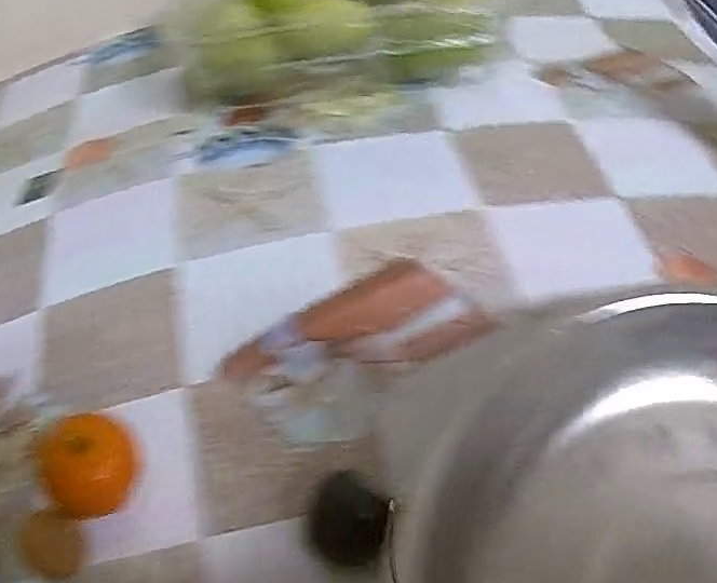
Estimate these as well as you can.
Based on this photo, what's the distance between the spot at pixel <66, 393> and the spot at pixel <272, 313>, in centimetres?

9.0 centimetres

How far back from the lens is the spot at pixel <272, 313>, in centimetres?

26.3 centimetres

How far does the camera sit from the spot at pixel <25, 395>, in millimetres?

252 millimetres

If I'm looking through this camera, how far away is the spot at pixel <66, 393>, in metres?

0.250 metres

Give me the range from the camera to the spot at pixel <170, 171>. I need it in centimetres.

32.7 centimetres

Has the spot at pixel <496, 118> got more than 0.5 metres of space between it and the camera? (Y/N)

N

